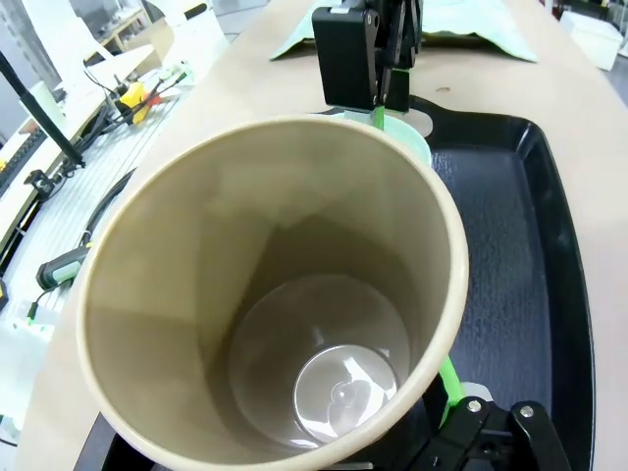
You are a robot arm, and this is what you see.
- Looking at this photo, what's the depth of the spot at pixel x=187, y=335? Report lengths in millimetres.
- About 121 mm from the camera.
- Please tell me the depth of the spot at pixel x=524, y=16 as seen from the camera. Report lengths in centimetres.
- Maybe 45.3 cm.
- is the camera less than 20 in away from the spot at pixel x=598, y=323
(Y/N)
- Y
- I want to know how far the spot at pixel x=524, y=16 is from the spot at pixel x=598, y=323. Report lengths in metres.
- The distance is about 0.551 m.
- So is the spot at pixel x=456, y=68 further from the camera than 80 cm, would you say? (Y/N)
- N
